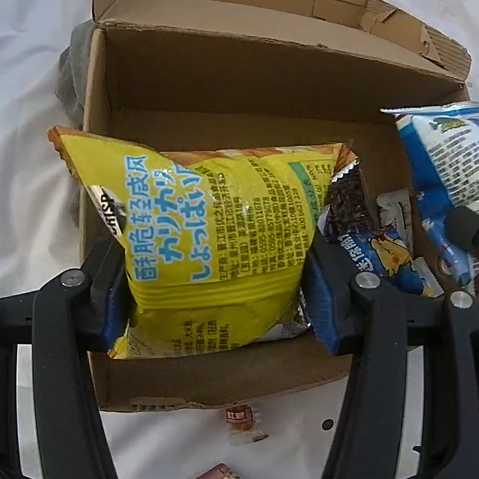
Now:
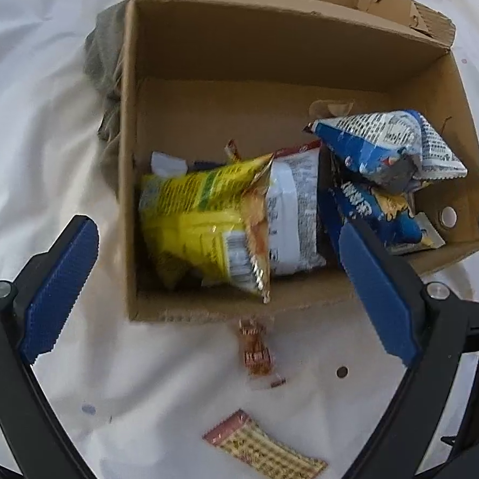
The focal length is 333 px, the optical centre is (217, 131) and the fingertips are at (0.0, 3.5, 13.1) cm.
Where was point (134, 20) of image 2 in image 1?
[101, 52]
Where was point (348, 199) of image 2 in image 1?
[348, 253]
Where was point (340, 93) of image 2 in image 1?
[343, 127]
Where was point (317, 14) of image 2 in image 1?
[322, 47]
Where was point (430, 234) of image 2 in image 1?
[429, 283]
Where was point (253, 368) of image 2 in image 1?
[235, 425]
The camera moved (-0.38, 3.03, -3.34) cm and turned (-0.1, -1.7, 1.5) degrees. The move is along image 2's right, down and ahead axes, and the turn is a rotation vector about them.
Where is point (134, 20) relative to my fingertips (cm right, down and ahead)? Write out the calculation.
In image 1: (101, 52)
Lens distortion: too large to triangulate
Depth by eye ≈ 18.9 cm
Right of the camera ≈ -5.0 cm
Down from the camera ≈ -6.7 cm
From the fingertips = (right, down, depth) − fingertips = (-5.0, -6.7, 18.9) − (0.0, 3.5, 13.1) = (-5.0, -10.2, 5.8) cm
Between the fingers? no
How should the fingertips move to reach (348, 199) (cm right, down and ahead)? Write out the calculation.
In image 1: (348, 253)
Lens distortion: too large to triangulate
Depth by eye ≈ 22.7 cm
Right of the camera ≈ 9.6 cm
Down from the camera ≈ 5.0 cm
From the fingertips = (right, down, depth) − fingertips = (9.6, 5.0, 22.7) − (0.0, 3.5, 13.1) = (9.6, 1.5, 9.6) cm
Between the fingers? no
